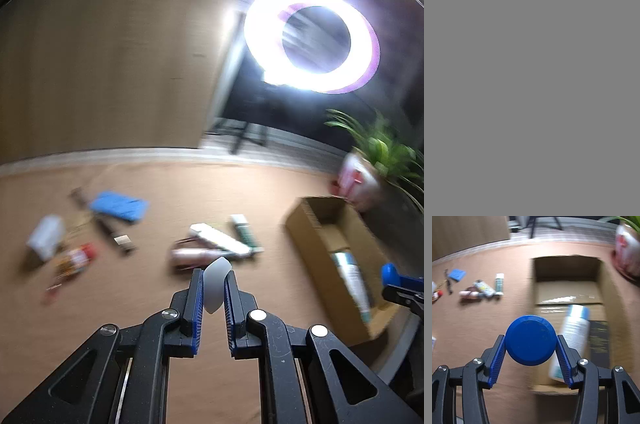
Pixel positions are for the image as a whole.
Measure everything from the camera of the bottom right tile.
How wide is the round blue lid @ <530, 340> where the fingers would close on it? No need to be exact.
Answer: 0.05m.
the round blue lid @ <530, 340> or the open cardboard box @ <569, 279> nearer to camera
Answer: The round blue lid.
